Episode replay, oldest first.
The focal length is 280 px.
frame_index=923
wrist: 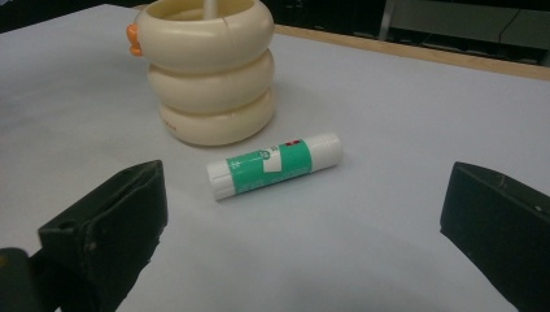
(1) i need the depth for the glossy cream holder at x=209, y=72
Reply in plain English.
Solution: Roughly 0.190 m.
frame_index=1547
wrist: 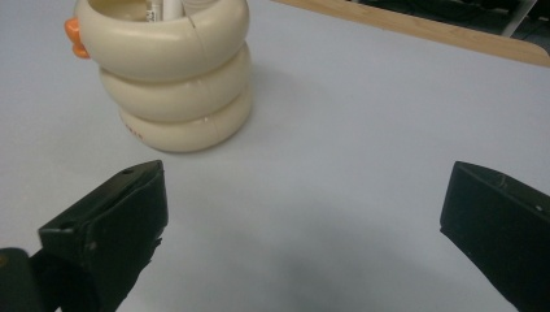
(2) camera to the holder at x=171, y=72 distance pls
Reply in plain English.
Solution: Close to 0.152 m.
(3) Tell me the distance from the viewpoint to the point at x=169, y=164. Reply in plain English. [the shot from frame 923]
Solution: It's about 0.223 m away.
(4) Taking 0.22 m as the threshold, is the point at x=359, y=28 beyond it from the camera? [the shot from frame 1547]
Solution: yes
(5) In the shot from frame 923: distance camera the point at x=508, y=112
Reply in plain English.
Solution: Estimated at 0.266 m.
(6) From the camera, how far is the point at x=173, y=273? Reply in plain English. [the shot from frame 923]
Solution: Somewhere near 0.158 m.
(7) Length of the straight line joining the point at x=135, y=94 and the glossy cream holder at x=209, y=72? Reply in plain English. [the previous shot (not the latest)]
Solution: roughly 0.159 m
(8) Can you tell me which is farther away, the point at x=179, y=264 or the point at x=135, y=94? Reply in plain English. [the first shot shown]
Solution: The point at x=135, y=94 is further away.
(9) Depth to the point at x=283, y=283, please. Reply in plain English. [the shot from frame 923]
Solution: 0.152 m from the camera.
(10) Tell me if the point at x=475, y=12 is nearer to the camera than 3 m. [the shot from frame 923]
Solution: yes
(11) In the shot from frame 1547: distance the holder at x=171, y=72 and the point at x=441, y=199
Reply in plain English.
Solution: ~0.196 m
